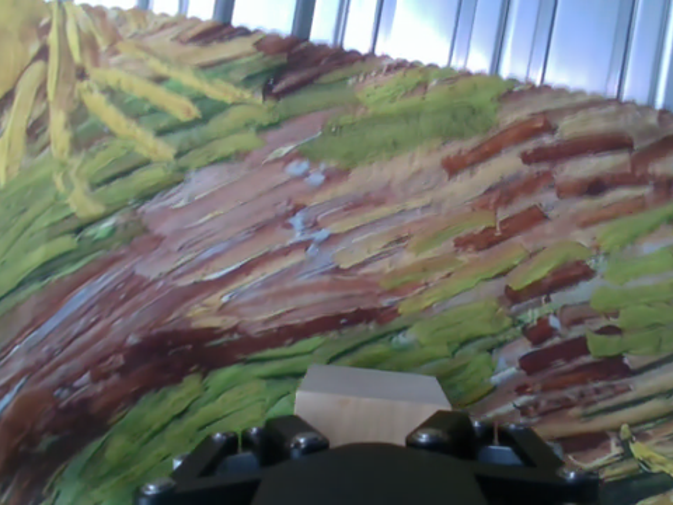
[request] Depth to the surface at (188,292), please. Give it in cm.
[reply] 32.3
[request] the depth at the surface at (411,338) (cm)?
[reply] 31.6
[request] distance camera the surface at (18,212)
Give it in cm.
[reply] 32.9
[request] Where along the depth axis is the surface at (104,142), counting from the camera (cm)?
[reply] 32.6
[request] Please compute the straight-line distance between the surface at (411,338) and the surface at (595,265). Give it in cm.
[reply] 9.9
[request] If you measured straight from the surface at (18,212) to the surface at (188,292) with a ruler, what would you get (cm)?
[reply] 9.4
